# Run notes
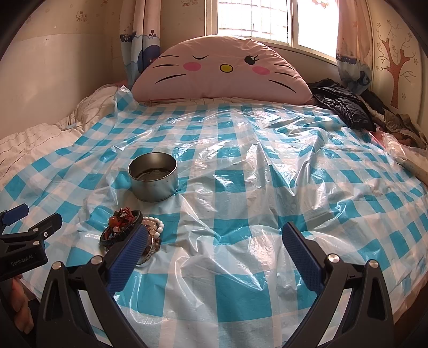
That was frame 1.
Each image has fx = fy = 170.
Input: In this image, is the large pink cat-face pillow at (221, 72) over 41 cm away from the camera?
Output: Yes
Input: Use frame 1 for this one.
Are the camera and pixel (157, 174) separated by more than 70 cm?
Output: No
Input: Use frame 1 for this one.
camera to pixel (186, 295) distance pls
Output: 14.0 cm
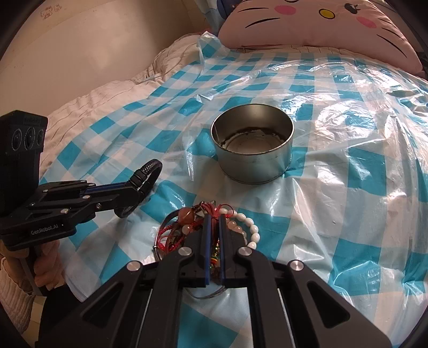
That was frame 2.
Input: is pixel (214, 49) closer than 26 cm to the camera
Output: No
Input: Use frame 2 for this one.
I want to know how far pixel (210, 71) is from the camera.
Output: 52.3 cm
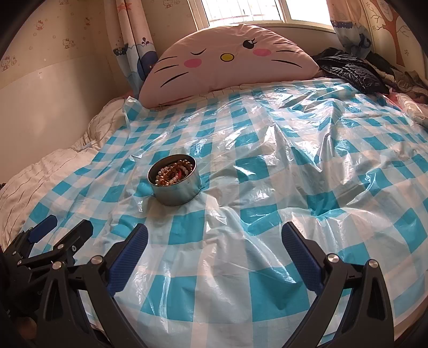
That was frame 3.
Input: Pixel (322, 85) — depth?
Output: 56.6 cm
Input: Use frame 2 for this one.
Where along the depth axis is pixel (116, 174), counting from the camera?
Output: 25.4 cm
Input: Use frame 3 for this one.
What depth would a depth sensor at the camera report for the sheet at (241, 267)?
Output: 15.5 cm
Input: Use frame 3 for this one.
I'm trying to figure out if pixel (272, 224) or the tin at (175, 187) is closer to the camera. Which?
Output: Pixel (272, 224)
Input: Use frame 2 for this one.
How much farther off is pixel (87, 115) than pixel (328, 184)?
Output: 17.0 cm
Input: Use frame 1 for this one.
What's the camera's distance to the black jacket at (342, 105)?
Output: 64.7 cm
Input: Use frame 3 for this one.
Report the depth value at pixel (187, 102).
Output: 85.2 cm
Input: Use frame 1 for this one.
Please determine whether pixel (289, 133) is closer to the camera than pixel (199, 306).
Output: No
